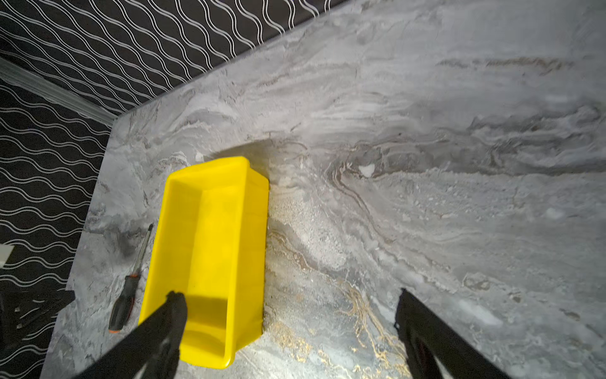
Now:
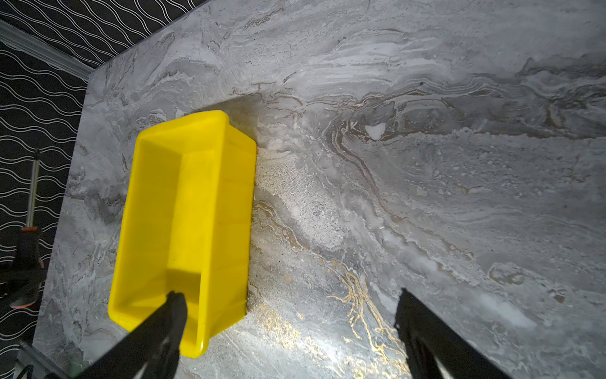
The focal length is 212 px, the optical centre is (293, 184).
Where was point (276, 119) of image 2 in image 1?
[285, 161]
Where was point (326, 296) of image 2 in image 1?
[334, 311]
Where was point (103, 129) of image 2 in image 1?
[125, 169]
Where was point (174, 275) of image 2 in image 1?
[194, 301]
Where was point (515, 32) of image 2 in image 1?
[463, 98]
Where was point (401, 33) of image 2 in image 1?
[382, 95]
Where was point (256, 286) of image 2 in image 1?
[271, 307]
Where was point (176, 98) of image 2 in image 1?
[196, 143]
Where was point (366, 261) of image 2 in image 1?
[366, 277]
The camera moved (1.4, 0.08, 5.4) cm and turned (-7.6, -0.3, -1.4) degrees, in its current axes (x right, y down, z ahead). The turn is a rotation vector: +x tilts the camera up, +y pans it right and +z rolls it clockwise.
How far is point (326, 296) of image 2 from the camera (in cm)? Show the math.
In image 1: (334, 311)
Lens distortion: small, but non-square pixels can throw off triangulation
Estimated depth ≈ 22.9 cm
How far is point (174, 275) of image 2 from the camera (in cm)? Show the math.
In image 1: (194, 301)
Lens distortion: small, but non-square pixels can throw off triangulation
Estimated depth ≈ 33.6 cm
